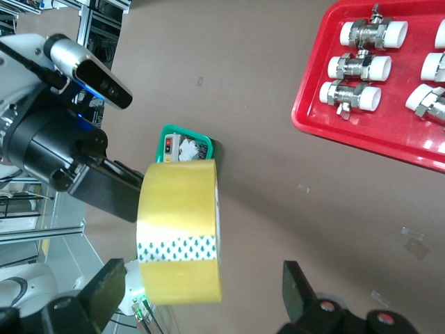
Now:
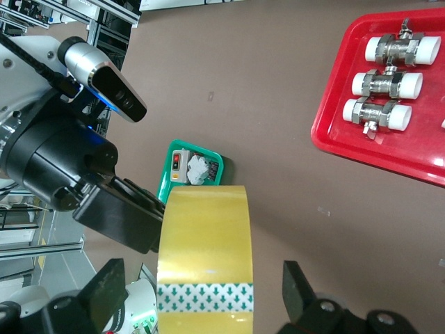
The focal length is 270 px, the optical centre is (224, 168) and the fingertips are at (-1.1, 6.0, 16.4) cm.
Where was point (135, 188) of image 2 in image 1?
[124, 168]
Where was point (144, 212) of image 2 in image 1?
[130, 187]
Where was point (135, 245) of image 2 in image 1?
[124, 215]
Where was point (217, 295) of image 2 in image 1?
[186, 246]
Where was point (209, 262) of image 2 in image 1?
[179, 221]
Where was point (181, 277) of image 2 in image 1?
[156, 233]
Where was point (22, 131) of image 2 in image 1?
[19, 121]
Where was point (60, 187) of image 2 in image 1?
[56, 169]
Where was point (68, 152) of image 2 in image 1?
[61, 138]
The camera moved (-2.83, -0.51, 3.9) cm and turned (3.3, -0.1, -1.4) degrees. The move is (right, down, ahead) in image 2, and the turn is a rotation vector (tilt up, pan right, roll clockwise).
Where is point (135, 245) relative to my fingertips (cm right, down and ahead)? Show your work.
In image 1: (124, 215)
Lens distortion: small
With the camera's turn undone = (124, 215) rotated by (-3.3, 0.1, 1.4) degrees = (122, 229)
Parallax in y = 229 - 245 = -16 px
Pixels from centre = 229 - 168 = 61 px
Depth = (focal length · move down - pixels from centre · move ahead) / parallax = (270 · (-0.51) - 61 · 3.9) / (-16) = (-137.7 - 237.9) / (-16) = -375.6 / (-16) = 23.5 cm
Right of the camera = (x - centre x) · depth / focal length = (135 - 224) · 23.5 / 270 = -7.7 cm
Down from the camera = (y - centre y) · depth / focal length = (245 - 168) · 23.5 / 270 = 6.7 cm
Offset = (right, down, depth) - fingertips = (-7.7, 6.7, 23.5) - (-1.1, 6.0, 16.4) = (-6.6, 0.7, 7.1) cm
Between the fingers? no
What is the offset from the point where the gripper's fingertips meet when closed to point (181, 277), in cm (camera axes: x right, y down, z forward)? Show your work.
In image 1: (156, 233)
Lens distortion: small
With the camera's turn undone = (156, 233) rotated by (-3.3, 0.1, 1.4) degrees = (154, 248)
Parallax in y = 248 - 277 = -29 px
Pixels from centre = 248 - 168 = 80 px
Depth = (focal length · move down - pixels from centre · move ahead) / parallax = (270 · (-0.51) - 80 · 3.9) / (-29) = (-137.7 - 312) / (-29) = -449.7 / (-29) = 15.5 cm
Right of the camera = (x - centre x) · depth / focal length = (181 - 224) · 15.5 / 270 = -2.5 cm
Down from the camera = (y - centre y) · depth / focal length = (277 - 168) · 15.5 / 270 = 6.3 cm
Offset = (right, down, depth) - fingertips = (-2.5, 6.3, 15.5) - (-1.1, 6.0, 16.4) = (-1.4, 0.3, -0.9) cm
Between the fingers? yes
